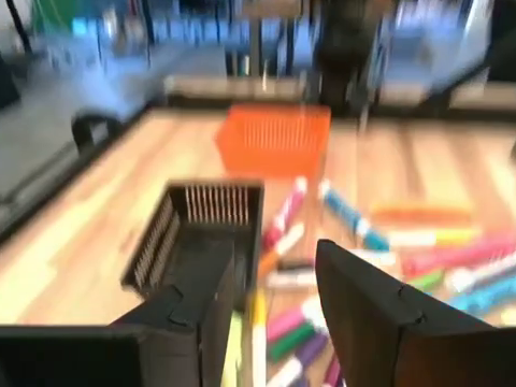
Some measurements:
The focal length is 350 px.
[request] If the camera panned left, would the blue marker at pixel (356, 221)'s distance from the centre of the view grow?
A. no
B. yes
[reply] B
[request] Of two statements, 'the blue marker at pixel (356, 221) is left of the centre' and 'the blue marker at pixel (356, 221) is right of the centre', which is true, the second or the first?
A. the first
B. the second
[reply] B
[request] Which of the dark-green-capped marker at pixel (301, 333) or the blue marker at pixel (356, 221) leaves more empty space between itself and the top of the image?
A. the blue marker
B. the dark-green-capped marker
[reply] B
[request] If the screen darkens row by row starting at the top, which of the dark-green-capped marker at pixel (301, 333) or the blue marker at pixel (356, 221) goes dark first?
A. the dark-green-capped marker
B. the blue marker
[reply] B
